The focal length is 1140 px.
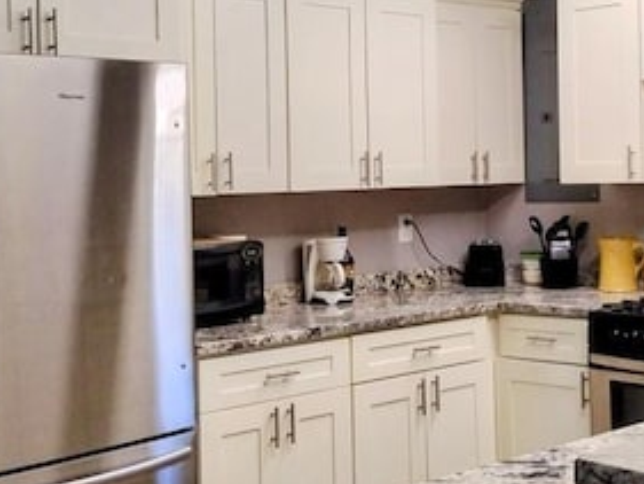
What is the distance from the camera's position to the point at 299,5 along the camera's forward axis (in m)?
4.10

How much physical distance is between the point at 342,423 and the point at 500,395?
0.78 meters

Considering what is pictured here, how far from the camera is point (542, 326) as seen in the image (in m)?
4.24

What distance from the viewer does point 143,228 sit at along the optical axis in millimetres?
3199

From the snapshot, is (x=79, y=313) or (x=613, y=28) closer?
(x=79, y=313)

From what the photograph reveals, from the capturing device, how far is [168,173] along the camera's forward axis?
3.26 m

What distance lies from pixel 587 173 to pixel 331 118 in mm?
1108

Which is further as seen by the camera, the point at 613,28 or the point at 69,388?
the point at 613,28

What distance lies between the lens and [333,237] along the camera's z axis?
4578 millimetres

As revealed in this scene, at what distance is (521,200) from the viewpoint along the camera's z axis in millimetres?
5157

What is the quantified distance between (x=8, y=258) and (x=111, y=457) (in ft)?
2.05

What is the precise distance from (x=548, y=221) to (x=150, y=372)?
240 centimetres

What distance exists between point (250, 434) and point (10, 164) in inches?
48.0

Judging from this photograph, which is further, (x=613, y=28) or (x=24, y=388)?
(x=613, y=28)

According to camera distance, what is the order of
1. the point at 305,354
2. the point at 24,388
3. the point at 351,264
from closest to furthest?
the point at 24,388 → the point at 305,354 → the point at 351,264

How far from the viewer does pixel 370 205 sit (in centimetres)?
481

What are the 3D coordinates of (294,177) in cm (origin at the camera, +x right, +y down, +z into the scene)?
(-10, -23, 412)

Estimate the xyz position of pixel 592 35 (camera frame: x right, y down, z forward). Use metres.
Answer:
(1.08, -0.83, 4.47)

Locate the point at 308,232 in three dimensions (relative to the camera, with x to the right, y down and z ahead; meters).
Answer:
(-0.05, -0.04, 4.59)

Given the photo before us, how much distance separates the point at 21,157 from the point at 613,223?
2745 millimetres

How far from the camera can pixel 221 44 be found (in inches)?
153

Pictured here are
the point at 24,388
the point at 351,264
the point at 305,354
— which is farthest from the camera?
the point at 351,264

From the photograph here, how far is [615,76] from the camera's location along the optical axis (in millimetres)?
4402
